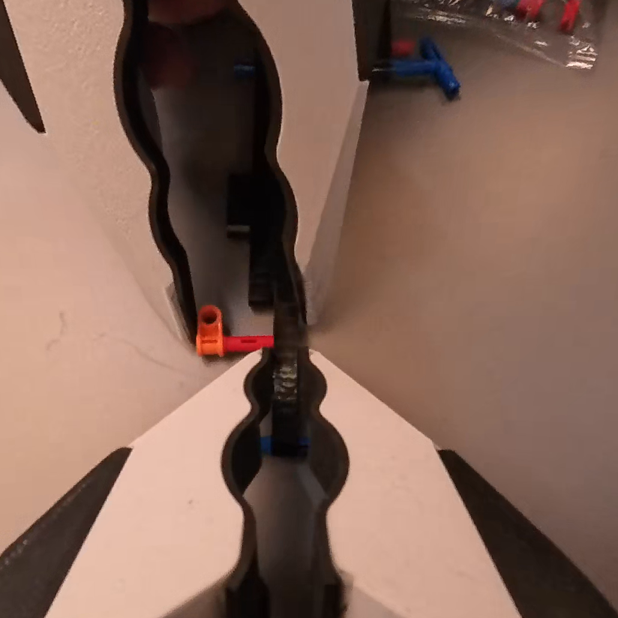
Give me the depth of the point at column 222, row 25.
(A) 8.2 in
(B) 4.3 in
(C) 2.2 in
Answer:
A
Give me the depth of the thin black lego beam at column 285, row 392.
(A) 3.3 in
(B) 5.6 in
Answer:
B
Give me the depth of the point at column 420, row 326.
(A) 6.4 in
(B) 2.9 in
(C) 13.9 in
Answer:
A
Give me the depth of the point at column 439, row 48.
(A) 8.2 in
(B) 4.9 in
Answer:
A
